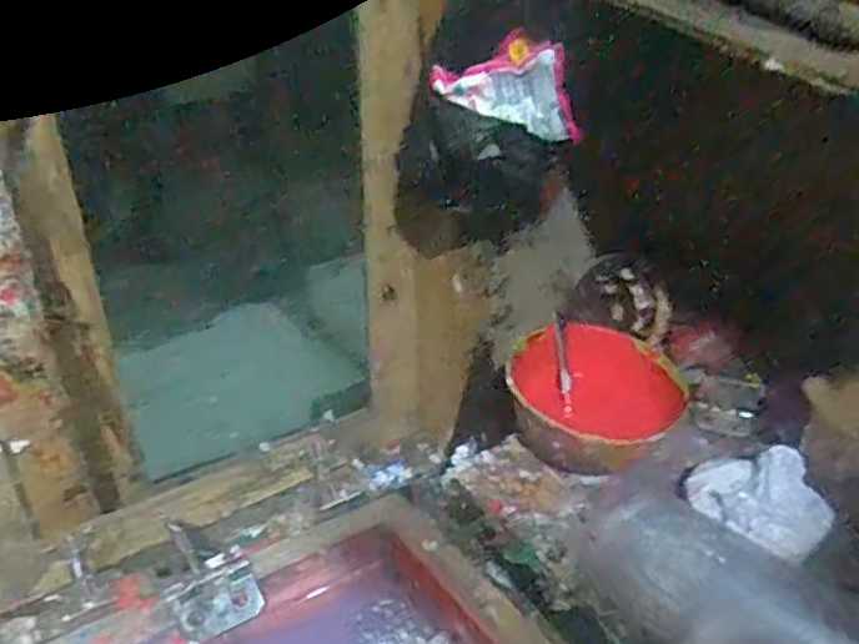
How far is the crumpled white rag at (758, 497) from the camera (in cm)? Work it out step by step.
Opposite edges: (698, 465), (826, 537)
Actual span: about 12.8 cm
Span in the image = sqrt((826 - 698)^2 + (537 - 465)^2) = 147 px
Focal length: about 770 px
Depth = focal length * actual span / span in the image = 770 * 12.8 / 147 = 67.0 cm
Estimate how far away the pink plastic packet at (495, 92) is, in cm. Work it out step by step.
Opposite edges: (429, 73), (580, 132)
Actual span: about 13.7 cm
Span in the image = sqrt((580 - 429)^2 + (132 - 73)^2) = 162 px
Depth = focal length * actual span / span in the image = 770 * 13.7 / 162 = 65.1 cm
